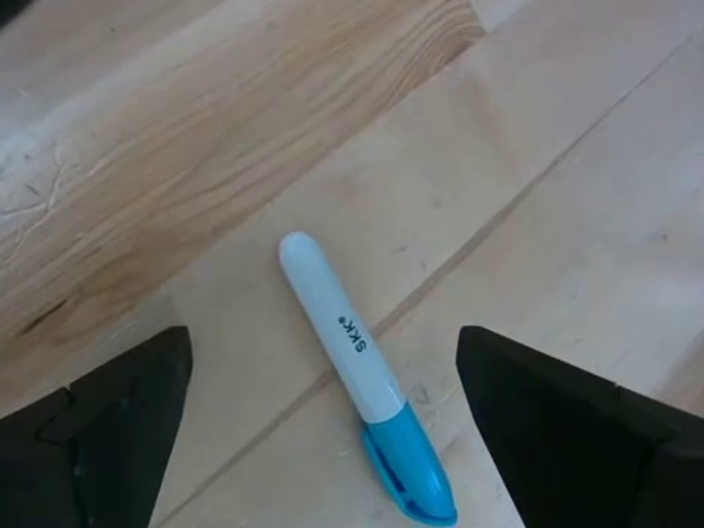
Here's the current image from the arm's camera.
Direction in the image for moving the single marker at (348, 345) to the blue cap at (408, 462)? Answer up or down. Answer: Down.
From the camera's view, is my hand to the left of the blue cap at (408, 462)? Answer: Yes.
